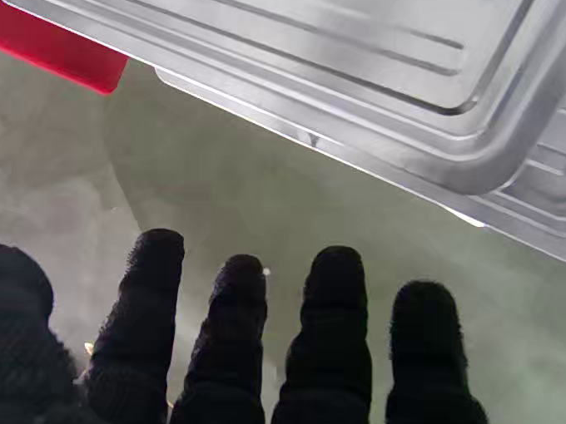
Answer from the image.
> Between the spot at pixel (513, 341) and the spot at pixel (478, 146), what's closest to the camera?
The spot at pixel (478, 146).
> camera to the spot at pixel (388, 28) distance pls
About 147 mm.
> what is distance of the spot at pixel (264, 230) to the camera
About 646 mm.
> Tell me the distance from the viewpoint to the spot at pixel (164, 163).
About 668 mm.
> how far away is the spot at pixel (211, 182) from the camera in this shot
About 659 mm.
